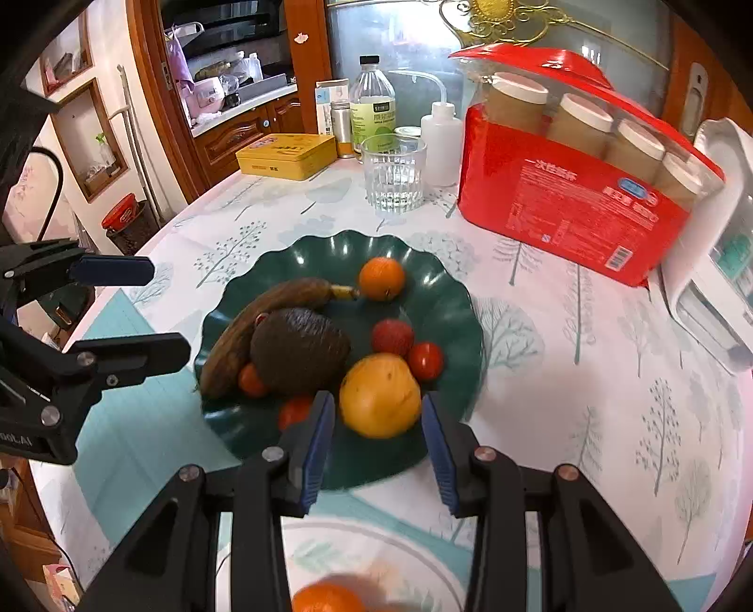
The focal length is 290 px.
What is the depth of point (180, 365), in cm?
10.2
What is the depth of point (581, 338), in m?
0.238
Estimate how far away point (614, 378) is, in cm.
21.0
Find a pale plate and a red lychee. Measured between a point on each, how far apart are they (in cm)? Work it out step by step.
Pale plate: pixel (424, 565), depth ≈ 14.5 cm
Red lychee: pixel (393, 337), depth ≈ 20.8 cm
Gap across the image ≈ 15.9 cm
Depth gap = 20.8 - 14.5 = 6.3 cm
Straight-line distance = sqrt(gap across the image^2 + depth gap^2) = sqrt(15.9^2 + 6.3^2) = 17.1 cm
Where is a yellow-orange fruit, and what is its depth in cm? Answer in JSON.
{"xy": [380, 396], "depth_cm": 16.7}
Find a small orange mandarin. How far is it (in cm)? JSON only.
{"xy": [381, 278], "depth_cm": 24.0}
